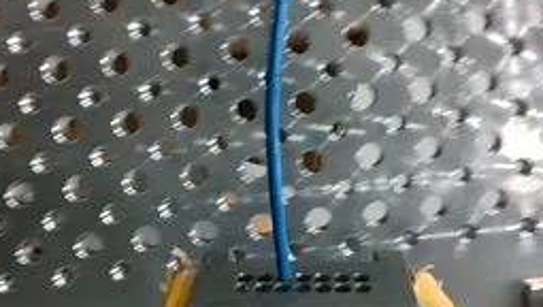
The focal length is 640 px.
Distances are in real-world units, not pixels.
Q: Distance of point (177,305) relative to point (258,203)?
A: about 101 millimeters
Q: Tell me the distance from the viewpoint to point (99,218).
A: about 220 millimeters
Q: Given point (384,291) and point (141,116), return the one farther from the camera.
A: point (141,116)
